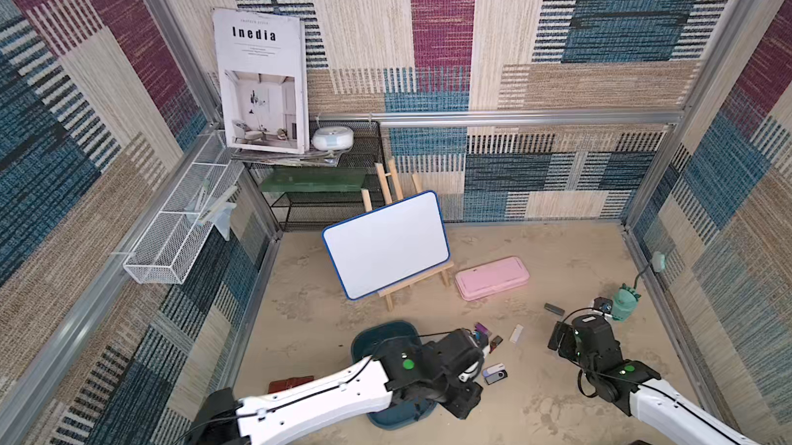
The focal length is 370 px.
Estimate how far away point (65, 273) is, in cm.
56.7
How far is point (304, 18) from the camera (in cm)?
78.3
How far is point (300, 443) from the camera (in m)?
0.824
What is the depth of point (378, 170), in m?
0.866
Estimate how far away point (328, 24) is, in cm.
79.4
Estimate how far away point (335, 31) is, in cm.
80.6
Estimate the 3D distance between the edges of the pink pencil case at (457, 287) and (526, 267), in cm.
21.4
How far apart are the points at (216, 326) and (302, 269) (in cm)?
28.2
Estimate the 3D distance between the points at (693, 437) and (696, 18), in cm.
85.0
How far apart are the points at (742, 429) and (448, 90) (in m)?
1.036
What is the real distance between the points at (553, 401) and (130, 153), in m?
1.009
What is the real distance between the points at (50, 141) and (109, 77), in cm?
17.7
